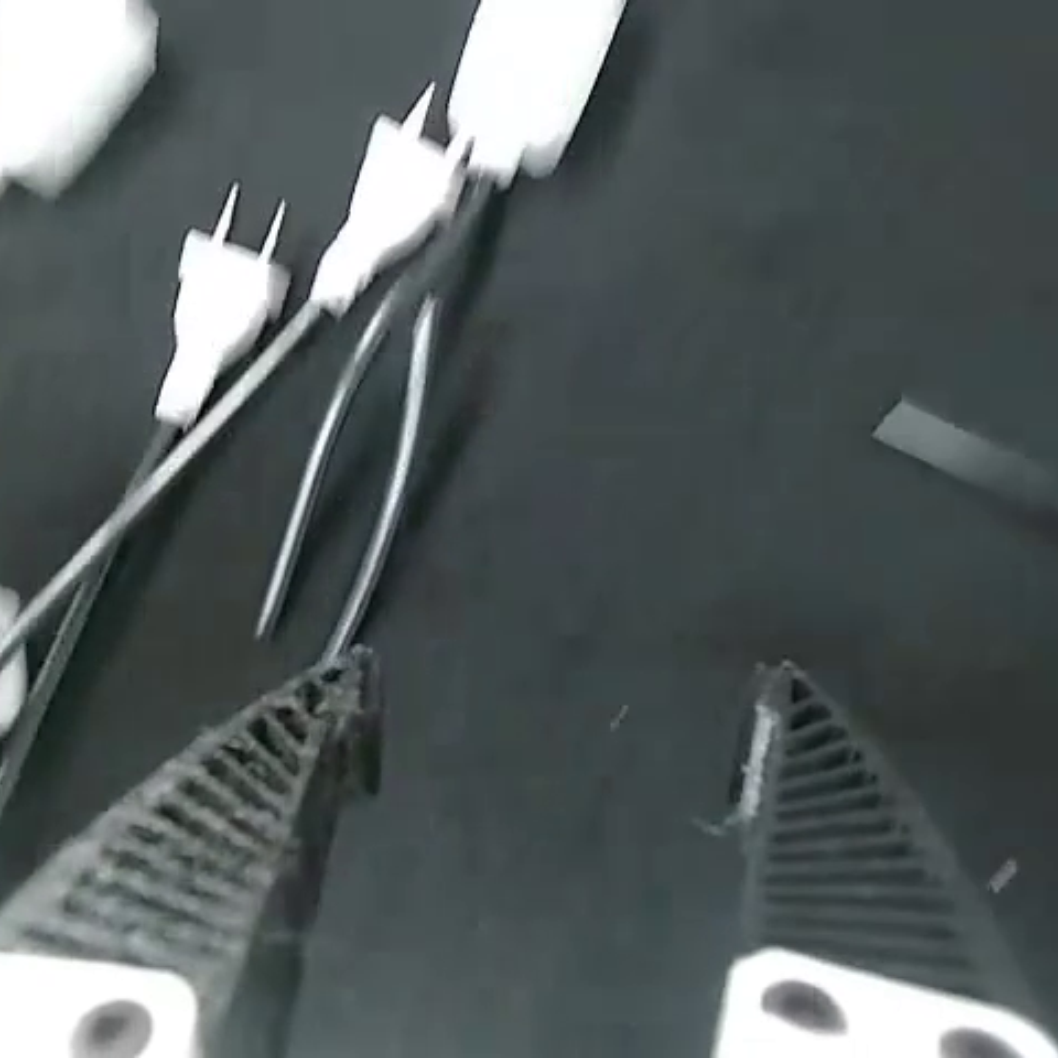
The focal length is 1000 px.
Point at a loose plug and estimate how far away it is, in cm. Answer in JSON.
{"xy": [221, 298], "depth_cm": 22.2}
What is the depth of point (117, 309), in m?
0.232
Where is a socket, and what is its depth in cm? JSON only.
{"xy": [527, 67], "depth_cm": 22.3}
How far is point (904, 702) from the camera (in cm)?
19.8
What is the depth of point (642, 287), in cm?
21.9
